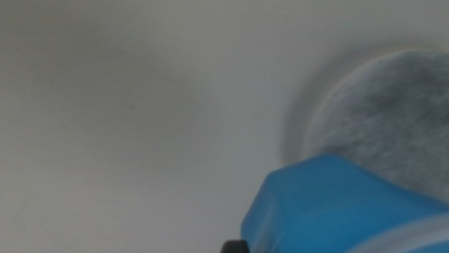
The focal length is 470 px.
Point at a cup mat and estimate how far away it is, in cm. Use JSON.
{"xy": [413, 125], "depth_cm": 20.8}
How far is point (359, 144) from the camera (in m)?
0.207
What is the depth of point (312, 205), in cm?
18.1
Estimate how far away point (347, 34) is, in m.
0.197
